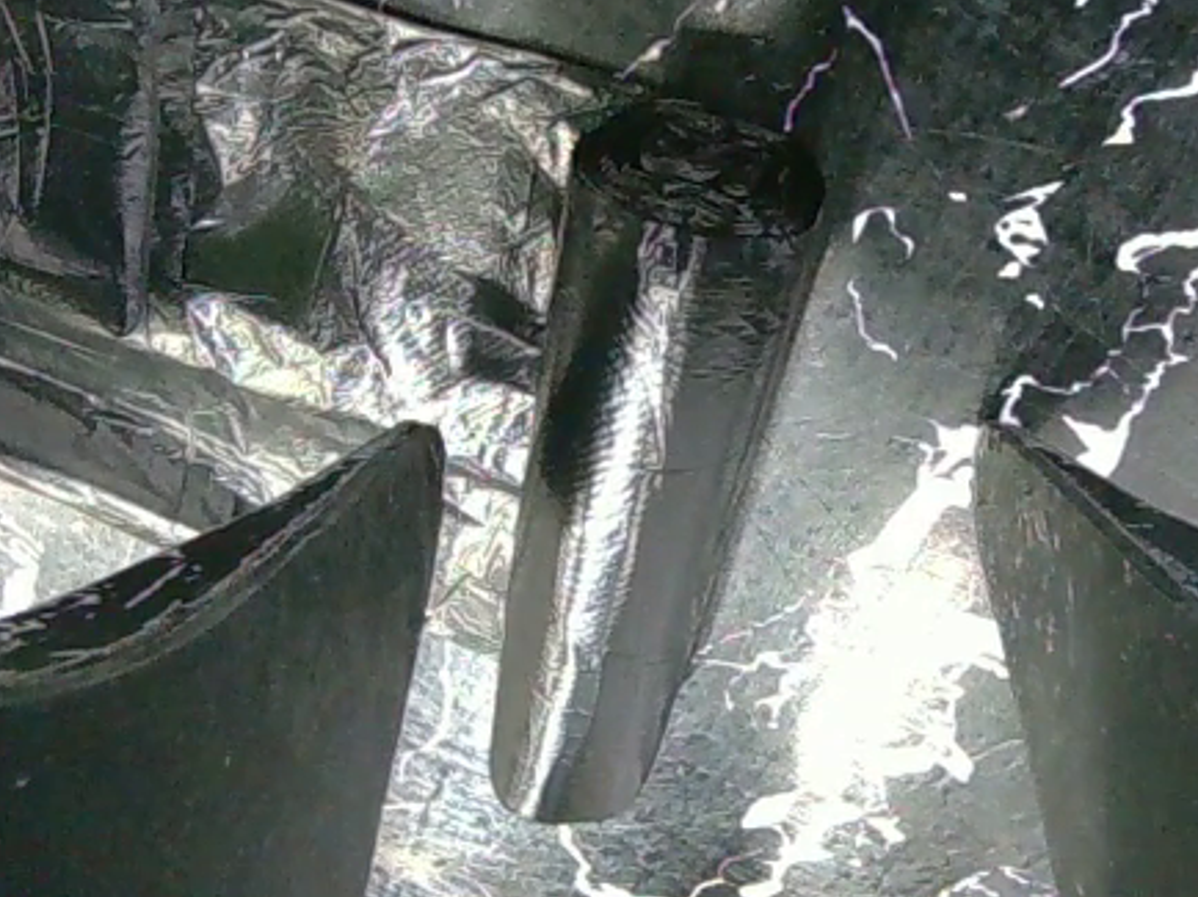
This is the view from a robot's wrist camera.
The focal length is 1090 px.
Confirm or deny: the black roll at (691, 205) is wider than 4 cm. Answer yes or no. no
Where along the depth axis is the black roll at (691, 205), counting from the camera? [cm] 11.5
